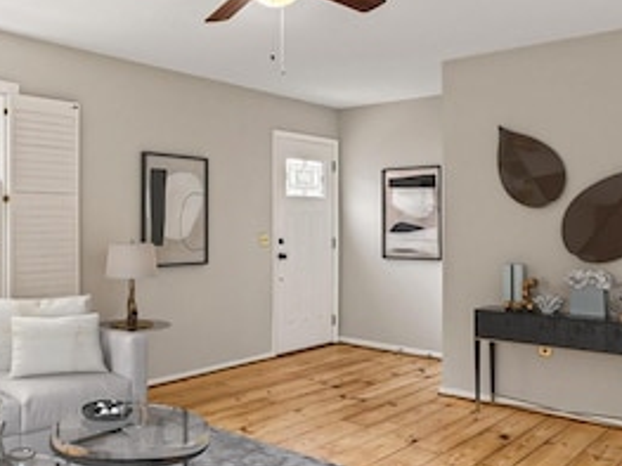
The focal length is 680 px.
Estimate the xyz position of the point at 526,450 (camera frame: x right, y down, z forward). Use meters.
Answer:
(1.21, 1.27, 4.34)

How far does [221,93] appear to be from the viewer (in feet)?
19.8

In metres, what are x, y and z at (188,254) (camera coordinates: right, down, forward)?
(-1.07, 0.18, 5.67)

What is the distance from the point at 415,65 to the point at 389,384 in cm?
260

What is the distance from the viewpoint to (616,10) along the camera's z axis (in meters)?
4.41

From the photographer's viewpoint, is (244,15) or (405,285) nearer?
(244,15)

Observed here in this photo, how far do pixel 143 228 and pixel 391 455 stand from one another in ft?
8.22

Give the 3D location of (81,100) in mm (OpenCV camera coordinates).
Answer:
(-1705, -980, 4782)

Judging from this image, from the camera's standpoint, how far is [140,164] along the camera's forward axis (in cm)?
526

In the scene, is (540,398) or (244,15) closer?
(244,15)

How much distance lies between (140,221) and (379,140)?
9.93 ft

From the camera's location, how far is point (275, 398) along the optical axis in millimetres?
5225

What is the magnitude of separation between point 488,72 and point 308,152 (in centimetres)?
228

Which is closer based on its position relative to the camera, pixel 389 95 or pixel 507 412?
pixel 507 412

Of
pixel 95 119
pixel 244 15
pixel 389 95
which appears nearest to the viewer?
pixel 244 15

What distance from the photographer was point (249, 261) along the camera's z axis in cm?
637

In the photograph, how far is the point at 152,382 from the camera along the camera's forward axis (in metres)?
5.36

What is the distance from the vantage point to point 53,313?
397 cm

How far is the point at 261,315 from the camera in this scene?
651 centimetres

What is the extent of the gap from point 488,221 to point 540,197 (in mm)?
410

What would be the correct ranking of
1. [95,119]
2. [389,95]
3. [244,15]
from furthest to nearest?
[389,95]
[95,119]
[244,15]

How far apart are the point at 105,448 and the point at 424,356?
4.68m

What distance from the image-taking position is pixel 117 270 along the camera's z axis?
14.9ft
